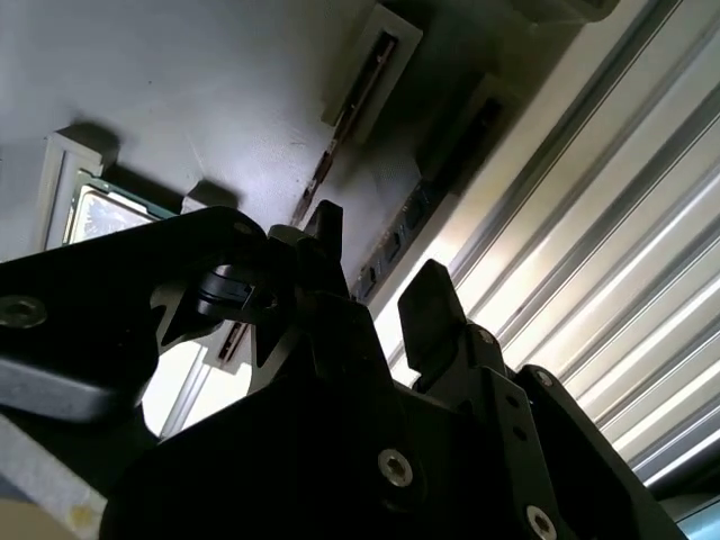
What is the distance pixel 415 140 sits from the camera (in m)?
0.159

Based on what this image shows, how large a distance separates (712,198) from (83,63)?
9.23 inches

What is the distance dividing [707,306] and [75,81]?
0.880ft

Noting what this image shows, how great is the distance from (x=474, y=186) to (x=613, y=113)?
0.054 m

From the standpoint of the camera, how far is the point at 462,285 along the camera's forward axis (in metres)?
0.193

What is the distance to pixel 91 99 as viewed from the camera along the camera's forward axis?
152 millimetres

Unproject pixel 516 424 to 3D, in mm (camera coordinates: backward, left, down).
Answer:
(-83, -30, 29)

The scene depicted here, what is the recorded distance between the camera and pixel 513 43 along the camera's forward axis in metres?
0.142

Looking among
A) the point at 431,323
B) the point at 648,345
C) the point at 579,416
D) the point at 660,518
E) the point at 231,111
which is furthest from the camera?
the point at 648,345

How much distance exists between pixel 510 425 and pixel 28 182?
0.610ft

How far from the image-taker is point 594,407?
0.750 ft

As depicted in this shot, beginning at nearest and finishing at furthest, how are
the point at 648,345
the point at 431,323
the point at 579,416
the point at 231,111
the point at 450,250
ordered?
the point at 579,416
the point at 431,323
the point at 231,111
the point at 450,250
the point at 648,345

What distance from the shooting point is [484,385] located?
93mm

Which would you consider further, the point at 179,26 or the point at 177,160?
the point at 177,160

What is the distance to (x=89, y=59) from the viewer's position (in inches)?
5.73

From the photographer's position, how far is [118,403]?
6.3cm

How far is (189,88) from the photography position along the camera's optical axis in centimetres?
15.0

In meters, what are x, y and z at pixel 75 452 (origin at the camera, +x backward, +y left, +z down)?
(-0.058, 0.038, 0.024)

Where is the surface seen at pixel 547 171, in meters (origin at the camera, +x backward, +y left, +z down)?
(-0.168, -0.071, -0.037)

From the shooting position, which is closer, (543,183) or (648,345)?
(543,183)

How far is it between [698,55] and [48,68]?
0.217m

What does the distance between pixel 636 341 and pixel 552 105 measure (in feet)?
0.400

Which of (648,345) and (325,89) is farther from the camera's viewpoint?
(648,345)
